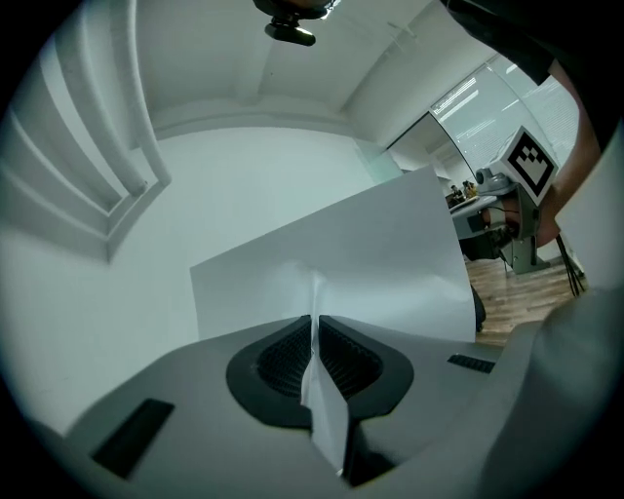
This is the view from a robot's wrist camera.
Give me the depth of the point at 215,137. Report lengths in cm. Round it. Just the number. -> 94
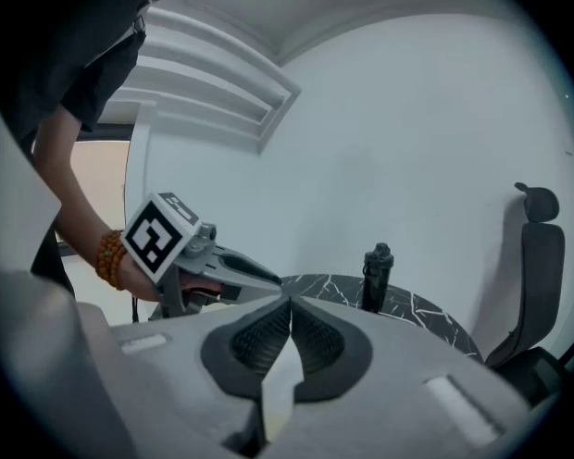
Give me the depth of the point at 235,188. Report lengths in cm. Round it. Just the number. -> 112
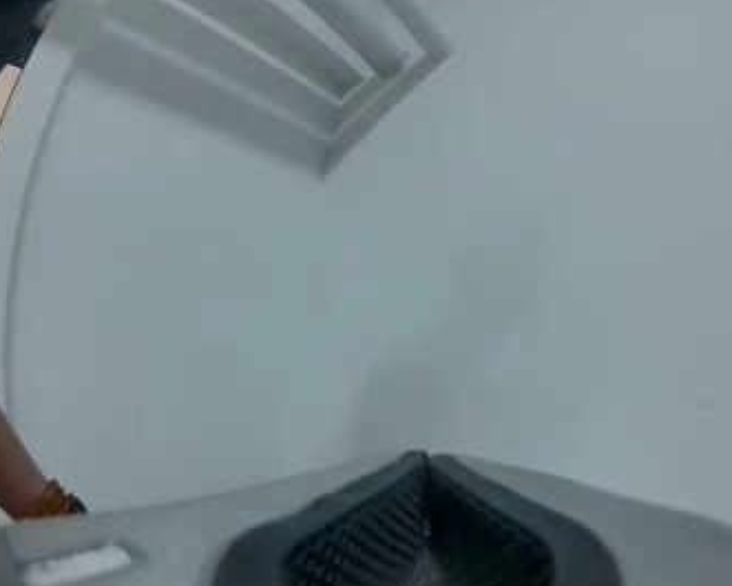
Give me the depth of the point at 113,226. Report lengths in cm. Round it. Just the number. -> 84
